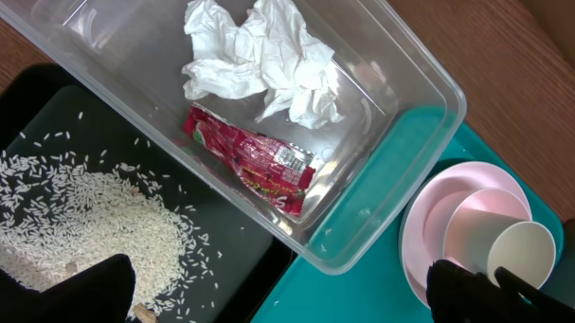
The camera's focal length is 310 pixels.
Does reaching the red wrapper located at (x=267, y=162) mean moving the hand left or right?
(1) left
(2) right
1
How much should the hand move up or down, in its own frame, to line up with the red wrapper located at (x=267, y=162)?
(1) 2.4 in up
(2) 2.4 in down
2
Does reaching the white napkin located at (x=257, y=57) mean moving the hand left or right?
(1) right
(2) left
2
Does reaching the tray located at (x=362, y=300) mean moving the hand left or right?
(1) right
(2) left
1
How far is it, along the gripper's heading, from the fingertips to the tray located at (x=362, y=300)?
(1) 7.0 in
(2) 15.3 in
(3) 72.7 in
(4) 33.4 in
1
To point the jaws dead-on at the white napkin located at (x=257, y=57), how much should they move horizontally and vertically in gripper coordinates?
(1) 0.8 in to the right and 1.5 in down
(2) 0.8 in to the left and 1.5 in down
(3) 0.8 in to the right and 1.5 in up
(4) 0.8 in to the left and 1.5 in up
4
